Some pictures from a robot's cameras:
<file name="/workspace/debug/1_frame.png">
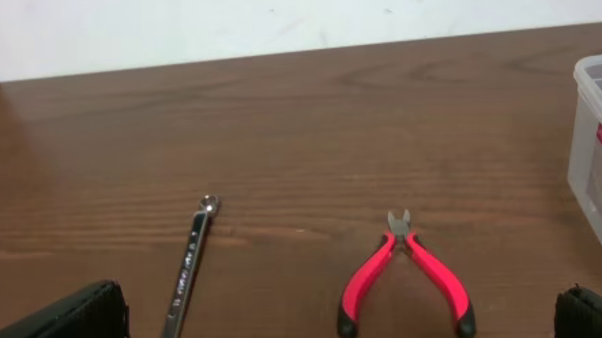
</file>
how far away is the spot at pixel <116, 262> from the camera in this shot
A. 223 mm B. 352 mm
B.
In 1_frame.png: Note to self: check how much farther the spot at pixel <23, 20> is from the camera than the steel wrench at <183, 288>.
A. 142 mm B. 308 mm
B.
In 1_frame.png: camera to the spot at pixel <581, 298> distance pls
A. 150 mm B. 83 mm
B.
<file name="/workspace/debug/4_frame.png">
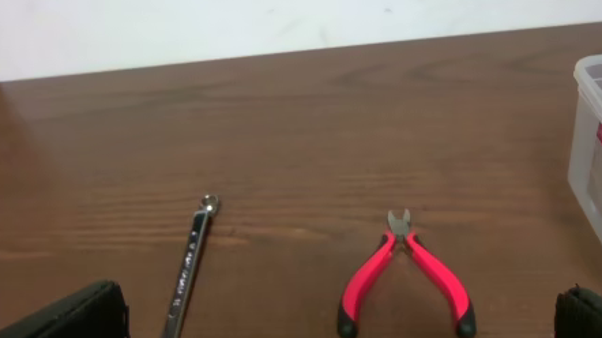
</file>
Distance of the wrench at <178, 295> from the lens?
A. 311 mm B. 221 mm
A.
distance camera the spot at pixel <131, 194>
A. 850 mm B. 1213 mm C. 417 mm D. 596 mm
C.
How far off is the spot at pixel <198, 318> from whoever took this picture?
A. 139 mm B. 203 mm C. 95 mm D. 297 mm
D.
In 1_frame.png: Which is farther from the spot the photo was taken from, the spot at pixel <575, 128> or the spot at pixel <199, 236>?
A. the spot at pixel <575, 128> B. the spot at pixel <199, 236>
B.
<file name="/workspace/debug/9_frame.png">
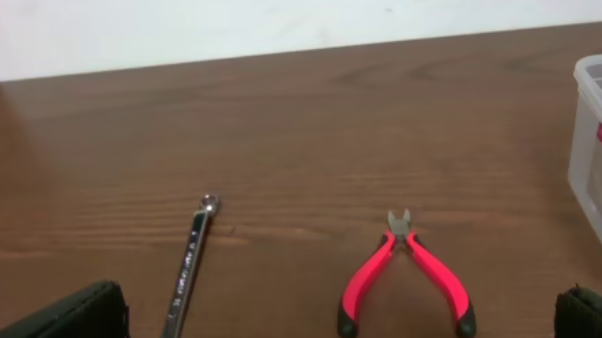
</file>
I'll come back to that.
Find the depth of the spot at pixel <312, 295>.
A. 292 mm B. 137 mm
A.
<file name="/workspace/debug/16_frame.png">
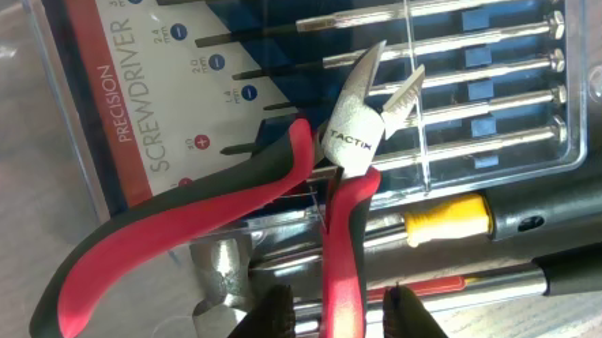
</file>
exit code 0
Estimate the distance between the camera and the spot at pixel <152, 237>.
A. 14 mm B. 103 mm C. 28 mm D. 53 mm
B.
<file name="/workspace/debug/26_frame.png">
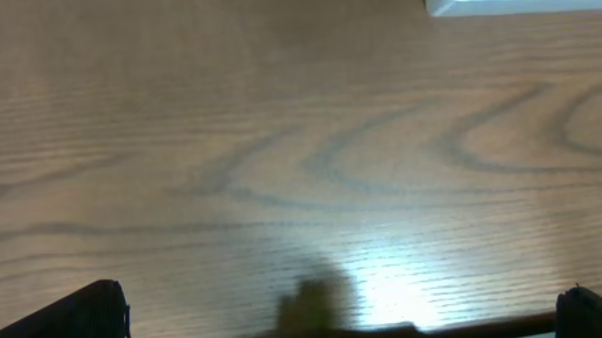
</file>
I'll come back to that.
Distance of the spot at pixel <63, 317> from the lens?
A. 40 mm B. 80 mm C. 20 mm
B.
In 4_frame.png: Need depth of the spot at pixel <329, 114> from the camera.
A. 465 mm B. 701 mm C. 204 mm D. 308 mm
A.
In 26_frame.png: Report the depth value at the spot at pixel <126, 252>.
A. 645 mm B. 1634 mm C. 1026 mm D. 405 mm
D.
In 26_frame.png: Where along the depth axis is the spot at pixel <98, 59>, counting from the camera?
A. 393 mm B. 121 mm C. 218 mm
A.
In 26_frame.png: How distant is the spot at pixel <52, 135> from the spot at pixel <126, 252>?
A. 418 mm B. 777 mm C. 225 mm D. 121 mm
D.
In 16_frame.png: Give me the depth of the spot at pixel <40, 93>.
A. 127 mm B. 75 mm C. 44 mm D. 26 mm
A.
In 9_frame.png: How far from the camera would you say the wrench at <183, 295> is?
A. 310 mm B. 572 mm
A.
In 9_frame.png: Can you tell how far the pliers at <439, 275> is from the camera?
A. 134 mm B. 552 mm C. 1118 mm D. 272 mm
D.
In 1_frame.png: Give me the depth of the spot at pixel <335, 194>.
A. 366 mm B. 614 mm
A.
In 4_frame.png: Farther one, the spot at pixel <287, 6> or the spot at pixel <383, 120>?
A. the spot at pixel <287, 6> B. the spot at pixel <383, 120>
A.
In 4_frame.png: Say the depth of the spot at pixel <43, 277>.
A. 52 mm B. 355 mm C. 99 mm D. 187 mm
B.
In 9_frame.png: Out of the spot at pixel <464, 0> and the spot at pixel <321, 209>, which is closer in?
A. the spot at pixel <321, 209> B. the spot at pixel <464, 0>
A.
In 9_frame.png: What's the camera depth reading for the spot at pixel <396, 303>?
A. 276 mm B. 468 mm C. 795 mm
A.
